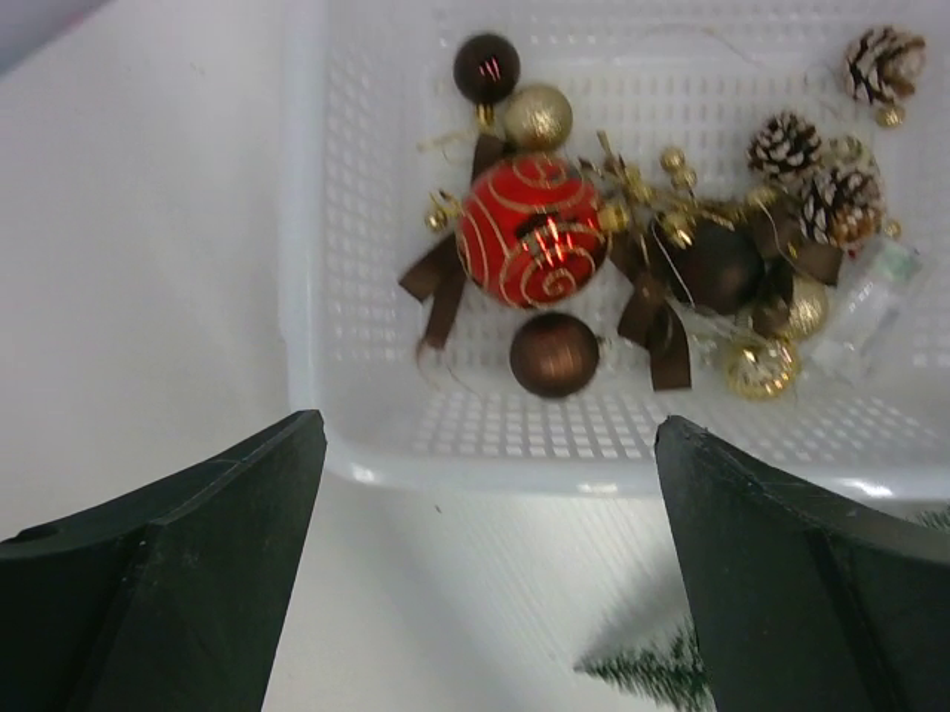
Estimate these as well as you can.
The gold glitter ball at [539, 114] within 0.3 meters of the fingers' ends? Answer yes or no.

yes

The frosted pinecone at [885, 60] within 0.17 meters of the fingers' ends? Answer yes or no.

no

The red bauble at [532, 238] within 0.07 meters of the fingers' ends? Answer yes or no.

no

